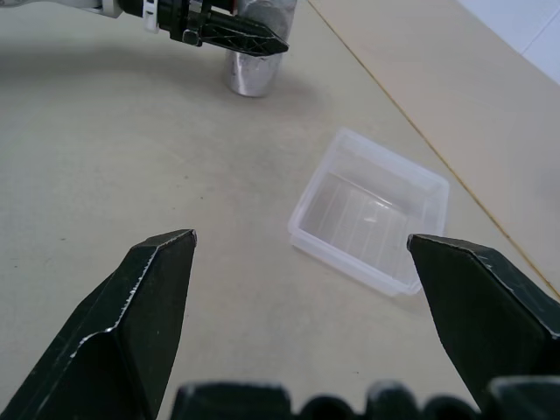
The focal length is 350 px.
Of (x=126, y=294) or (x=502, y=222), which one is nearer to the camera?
(x=126, y=294)

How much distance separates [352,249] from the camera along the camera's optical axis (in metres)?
0.27

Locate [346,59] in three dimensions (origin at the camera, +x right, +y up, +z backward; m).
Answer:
(0.096, 0.203, -0.460)

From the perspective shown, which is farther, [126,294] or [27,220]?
[27,220]

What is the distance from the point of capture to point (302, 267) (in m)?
0.25

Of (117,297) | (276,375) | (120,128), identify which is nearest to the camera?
(117,297)

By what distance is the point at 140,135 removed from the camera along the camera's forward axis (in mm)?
284

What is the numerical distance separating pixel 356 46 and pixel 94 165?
396 mm

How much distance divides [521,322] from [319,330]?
0.581ft

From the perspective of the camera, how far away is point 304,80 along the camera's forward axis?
1.310 ft

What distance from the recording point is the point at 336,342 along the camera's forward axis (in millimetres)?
225

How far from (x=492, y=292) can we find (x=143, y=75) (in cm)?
34.4

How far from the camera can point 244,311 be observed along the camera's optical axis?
0.22 meters

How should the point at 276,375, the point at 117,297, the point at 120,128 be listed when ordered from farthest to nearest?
the point at 120,128, the point at 276,375, the point at 117,297

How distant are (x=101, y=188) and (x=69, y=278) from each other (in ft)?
0.23

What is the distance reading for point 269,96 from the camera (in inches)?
14.26

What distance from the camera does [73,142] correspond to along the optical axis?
0.26 metres

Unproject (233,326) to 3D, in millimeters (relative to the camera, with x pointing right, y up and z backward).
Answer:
(-26, -72, -213)

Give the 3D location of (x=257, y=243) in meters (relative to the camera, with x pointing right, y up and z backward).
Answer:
(-0.013, -0.024, -0.253)

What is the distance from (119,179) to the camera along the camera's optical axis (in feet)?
0.83

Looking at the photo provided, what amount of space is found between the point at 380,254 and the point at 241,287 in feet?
0.38

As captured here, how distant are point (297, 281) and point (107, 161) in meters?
0.17

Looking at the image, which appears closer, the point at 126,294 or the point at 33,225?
the point at 126,294
